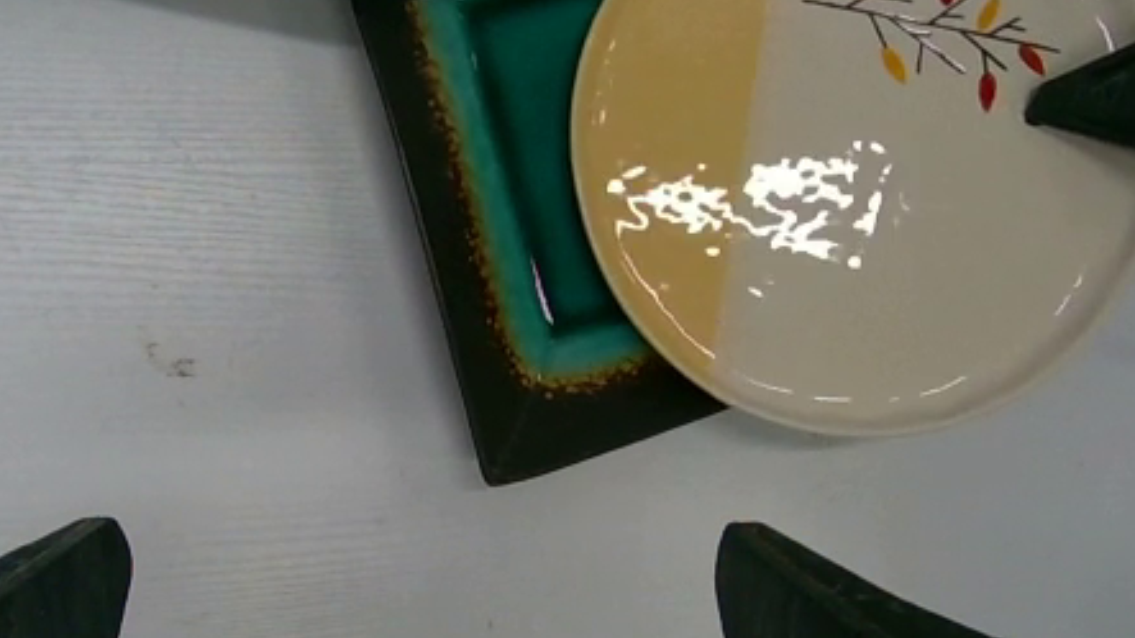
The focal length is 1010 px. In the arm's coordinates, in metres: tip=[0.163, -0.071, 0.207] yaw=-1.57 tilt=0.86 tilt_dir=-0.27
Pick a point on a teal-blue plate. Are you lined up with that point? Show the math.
Teal-blue plate: at (562, 383)
Where the gripper would land, going straight down: (269, 438)
Offset right in the image ≈ 0.098 m
Offset up in the image ≈ 0.019 m
Image right, in the arm's axes = (cos(yaw), sin(yaw)) = (cos(-1.57), sin(-1.57)) = (0.001, -1.000)
Image up, in the arm's axes = (-sin(yaw), cos(yaw)) = (1.000, 0.001)
Move = offset right * image right + offset up * image up = 0.098 * (0.001, -1.000) + 0.019 * (1.000, 0.001) = (0.019, -0.098) m
Goal = tip + move = (0.163, -0.071) + (0.019, -0.098) = (0.182, -0.169) m
Length of the move = sqrt(0.019^2 + (-0.098)^2) = 0.100 m
Lined up (within 0.02 m)? 0.100 >= 0.02, so no
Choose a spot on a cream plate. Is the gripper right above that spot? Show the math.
Cream plate: at (831, 216)
Where the gripper would land, going straight down: (269, 438)
Offset right in the image ≈ 0.190 m
Offset up in the image ≈ 0.077 m
Image right, in the arm's axes = (cos(yaw), sin(yaw)) = (cos(-1.57), sin(-1.57)) = (0.001, -1.000)
Image up, in the arm's axes = (-sin(yaw), cos(yaw)) = (1.000, 0.001)
Move = offset right * image right + offset up * image up = 0.190 * (0.001, -1.000) + 0.077 * (1.000, 0.001) = (0.077, -0.190) m
Goal = tip + move = (0.163, -0.071) + (0.077, -0.190) = (0.240, -0.261) m
Length of the move = sqrt(0.077^2 + (-0.190)^2) = 0.205 m
Lined up (within 0.02 m)? 0.205 >= 0.02, so no
